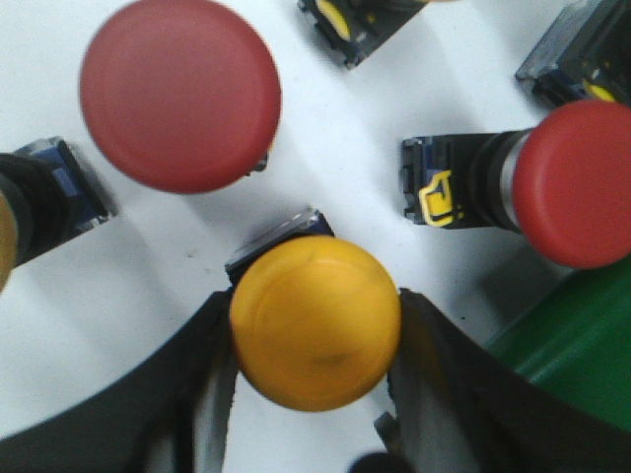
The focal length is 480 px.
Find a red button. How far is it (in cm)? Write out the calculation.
Pixel: (180, 86)
Endpoints: (81, 96), (280, 96)
Size in pixels = 280 - 81 = 199 px
Actual size: about 3.7 cm
Distance from the camera = focal length * actual size / size in pixels = 480 * 3.7 / 199 = 8.9 cm
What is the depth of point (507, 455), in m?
0.063
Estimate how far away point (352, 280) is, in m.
0.108
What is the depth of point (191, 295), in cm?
17.3
